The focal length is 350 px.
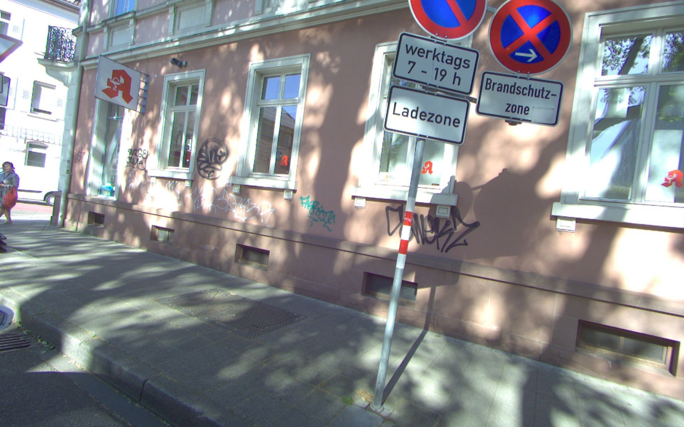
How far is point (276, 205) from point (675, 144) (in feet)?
16.8

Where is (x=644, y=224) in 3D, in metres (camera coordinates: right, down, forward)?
(2.88, 0.01, 3.37)

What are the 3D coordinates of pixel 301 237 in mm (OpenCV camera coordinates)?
(-633, 218, 5356)

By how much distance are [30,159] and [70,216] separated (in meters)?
18.6

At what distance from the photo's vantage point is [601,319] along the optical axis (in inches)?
138

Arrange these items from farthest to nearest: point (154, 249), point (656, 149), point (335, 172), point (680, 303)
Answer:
point (154, 249) → point (335, 172) → point (656, 149) → point (680, 303)

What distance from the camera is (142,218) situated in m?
7.54

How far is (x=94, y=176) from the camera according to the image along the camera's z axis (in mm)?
8956

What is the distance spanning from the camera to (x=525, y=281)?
12.5 ft

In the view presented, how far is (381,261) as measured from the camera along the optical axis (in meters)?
4.71

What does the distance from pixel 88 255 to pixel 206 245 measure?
2.18 m

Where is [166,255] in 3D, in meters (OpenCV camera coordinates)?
(-3.55, 0.62, 7.03)

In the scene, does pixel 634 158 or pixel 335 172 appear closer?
pixel 634 158

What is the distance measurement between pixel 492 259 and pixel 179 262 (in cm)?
546

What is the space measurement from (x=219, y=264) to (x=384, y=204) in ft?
10.7

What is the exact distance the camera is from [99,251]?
6872 millimetres

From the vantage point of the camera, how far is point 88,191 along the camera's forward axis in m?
8.93

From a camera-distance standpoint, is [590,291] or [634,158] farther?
[634,158]

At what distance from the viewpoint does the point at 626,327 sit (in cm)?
340

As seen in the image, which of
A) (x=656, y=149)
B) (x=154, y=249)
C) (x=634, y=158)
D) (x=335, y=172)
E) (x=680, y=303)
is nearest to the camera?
(x=680, y=303)

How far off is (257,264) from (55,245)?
179 inches

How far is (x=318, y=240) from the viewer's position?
5.20 metres

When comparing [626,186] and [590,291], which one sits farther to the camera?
[626,186]
